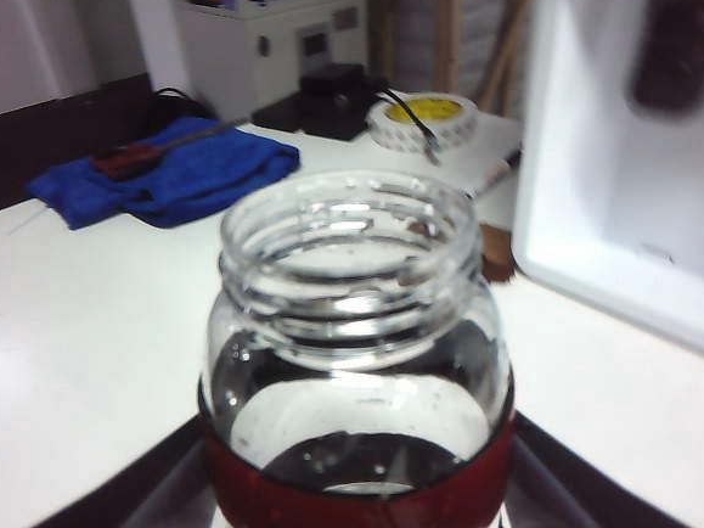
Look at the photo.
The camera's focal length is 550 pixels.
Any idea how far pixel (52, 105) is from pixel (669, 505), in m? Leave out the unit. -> 4.09
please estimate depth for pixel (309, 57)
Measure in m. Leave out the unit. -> 1.88
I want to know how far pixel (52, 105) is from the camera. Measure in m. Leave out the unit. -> 3.59
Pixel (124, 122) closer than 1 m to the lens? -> No
